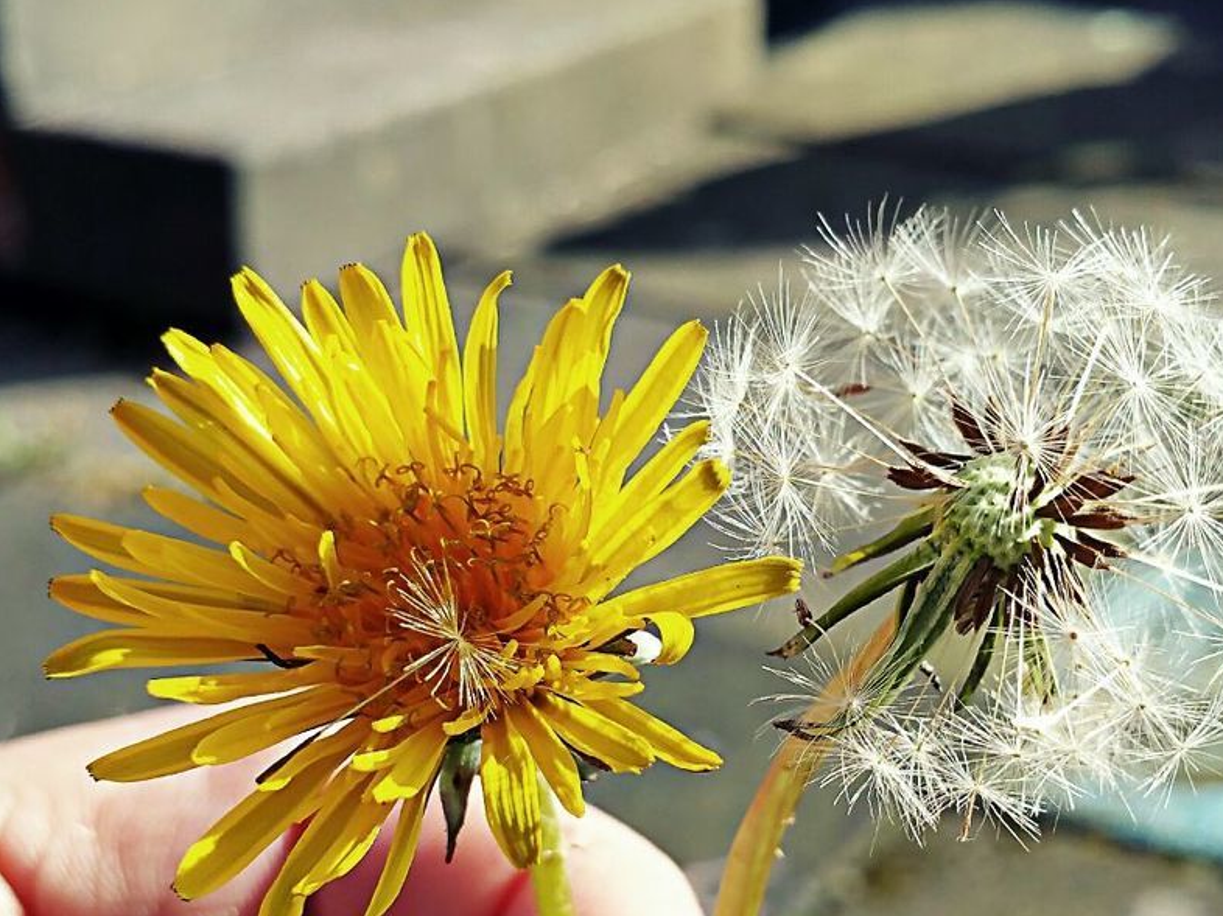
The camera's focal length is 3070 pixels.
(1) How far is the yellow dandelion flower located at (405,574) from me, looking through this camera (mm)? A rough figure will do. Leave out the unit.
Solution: 194
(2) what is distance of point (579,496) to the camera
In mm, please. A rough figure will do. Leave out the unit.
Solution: 185
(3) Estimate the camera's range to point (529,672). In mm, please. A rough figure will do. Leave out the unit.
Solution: 185
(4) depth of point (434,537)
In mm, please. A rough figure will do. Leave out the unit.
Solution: 192
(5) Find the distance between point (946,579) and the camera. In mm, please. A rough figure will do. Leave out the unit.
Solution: 180
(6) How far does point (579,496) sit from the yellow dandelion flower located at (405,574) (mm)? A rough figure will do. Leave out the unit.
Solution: 15
